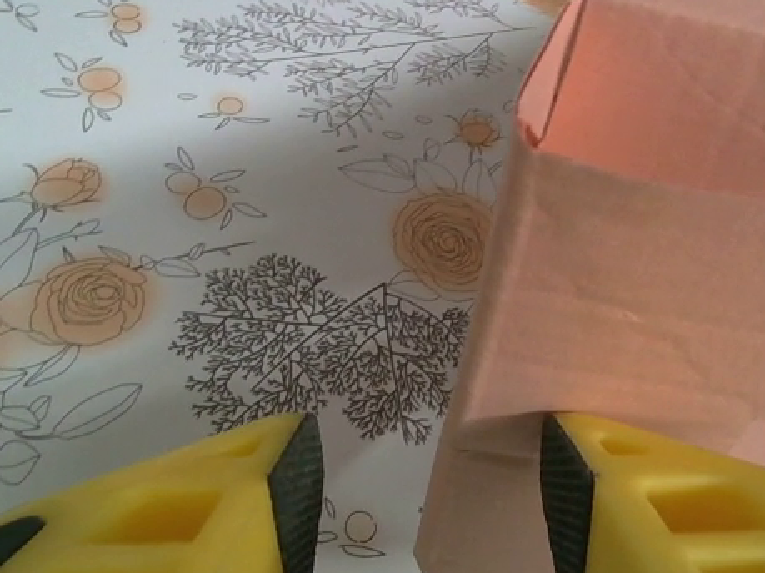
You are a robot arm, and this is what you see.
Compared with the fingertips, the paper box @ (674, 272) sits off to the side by 1.1 inches right.
